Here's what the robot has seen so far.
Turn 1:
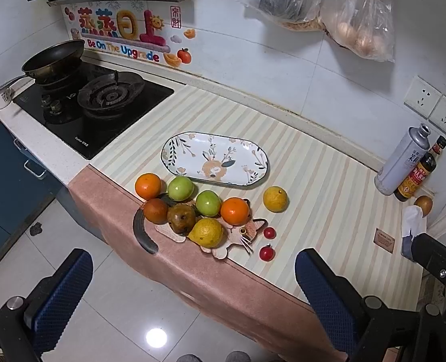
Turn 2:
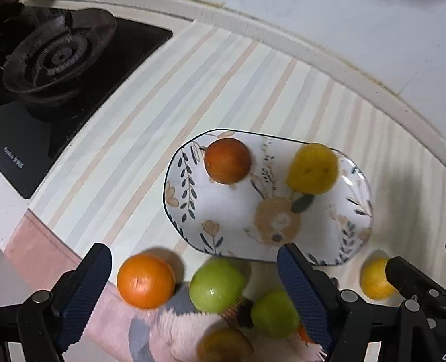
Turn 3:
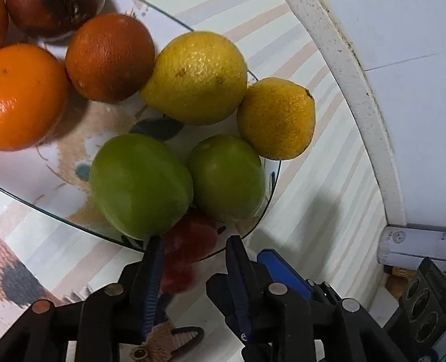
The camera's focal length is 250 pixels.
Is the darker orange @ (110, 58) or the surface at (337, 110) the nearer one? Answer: the darker orange @ (110, 58)
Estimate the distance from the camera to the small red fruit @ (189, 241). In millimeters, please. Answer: 147mm
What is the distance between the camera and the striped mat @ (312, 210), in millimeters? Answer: 278mm
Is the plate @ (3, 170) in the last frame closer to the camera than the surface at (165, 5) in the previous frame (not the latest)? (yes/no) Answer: yes
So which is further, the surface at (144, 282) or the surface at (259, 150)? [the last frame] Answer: the surface at (259, 150)
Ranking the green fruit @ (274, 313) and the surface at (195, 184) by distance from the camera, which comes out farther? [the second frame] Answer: the surface at (195, 184)
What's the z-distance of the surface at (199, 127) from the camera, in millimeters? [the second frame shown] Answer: 346mm
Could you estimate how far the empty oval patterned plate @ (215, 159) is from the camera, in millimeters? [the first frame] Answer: 657mm
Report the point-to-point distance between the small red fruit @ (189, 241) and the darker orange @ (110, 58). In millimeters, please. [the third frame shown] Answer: 114mm
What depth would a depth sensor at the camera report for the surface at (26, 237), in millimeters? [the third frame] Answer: 125mm
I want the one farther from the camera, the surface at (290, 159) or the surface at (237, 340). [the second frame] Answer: the surface at (290, 159)
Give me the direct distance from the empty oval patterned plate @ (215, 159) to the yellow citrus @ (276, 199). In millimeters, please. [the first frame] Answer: 202mm
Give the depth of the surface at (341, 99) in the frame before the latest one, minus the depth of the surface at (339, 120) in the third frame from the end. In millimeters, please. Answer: -280mm
